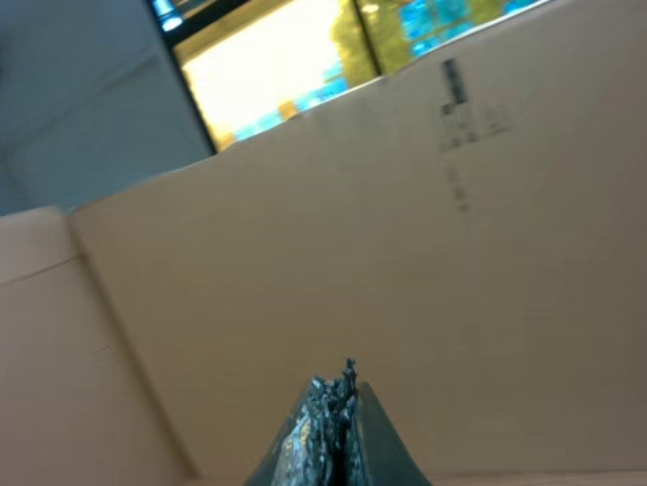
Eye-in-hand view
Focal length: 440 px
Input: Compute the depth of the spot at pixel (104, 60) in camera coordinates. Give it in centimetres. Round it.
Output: 312 cm.
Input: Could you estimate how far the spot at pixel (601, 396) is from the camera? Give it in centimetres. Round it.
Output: 68 cm.
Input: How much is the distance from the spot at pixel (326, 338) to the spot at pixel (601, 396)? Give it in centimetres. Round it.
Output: 49 cm.
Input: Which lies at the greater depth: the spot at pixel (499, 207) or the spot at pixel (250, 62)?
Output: The spot at pixel (250, 62).
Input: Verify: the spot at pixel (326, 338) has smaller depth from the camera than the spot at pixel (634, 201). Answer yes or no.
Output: No.
